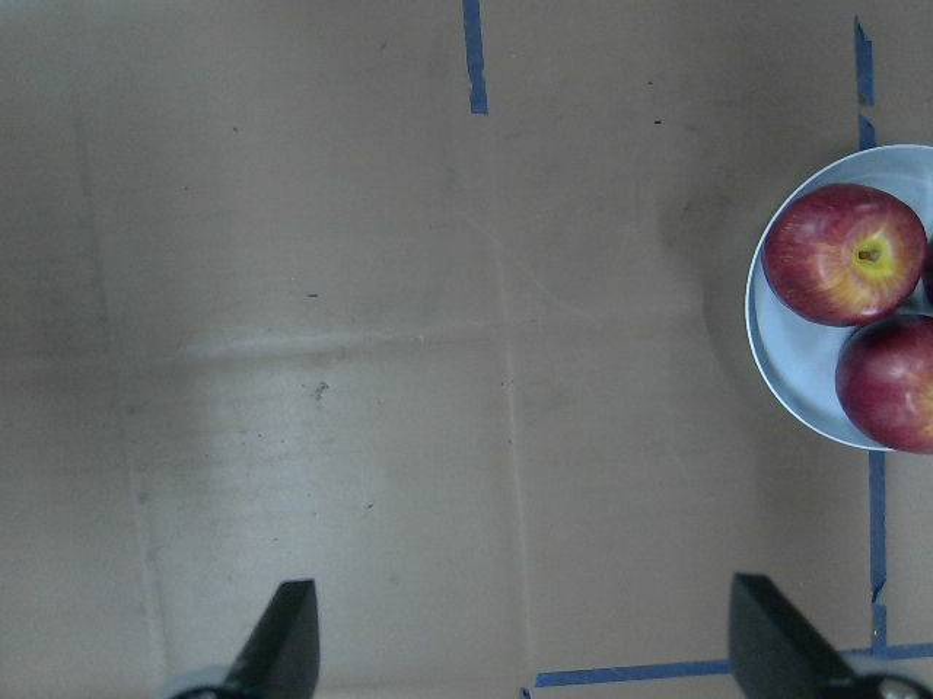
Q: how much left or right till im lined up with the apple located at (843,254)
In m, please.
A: right by 0.181 metres
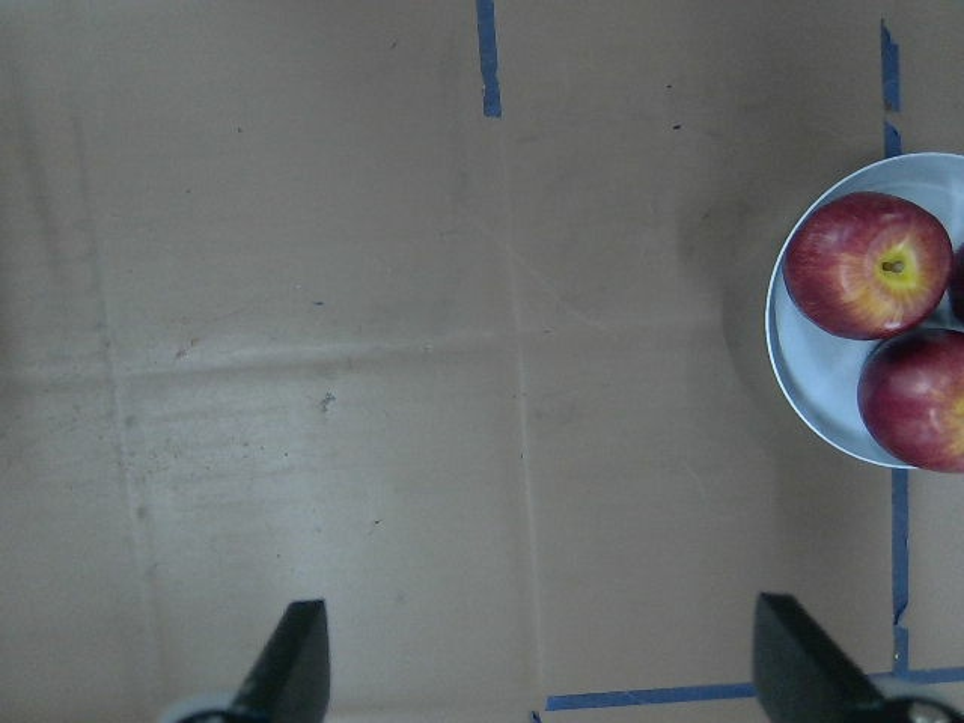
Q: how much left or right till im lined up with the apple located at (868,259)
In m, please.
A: right by 0.179 metres
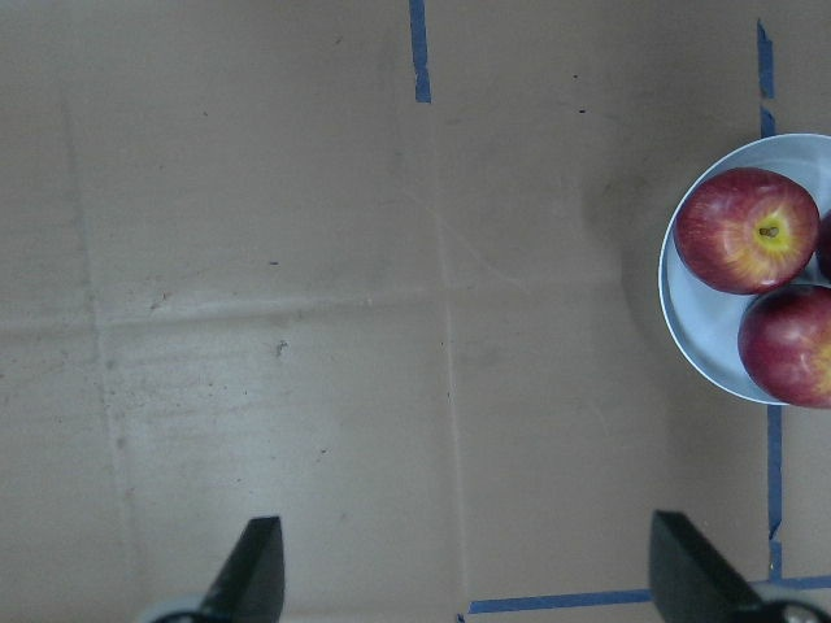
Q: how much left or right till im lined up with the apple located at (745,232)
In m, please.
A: right by 0.178 metres
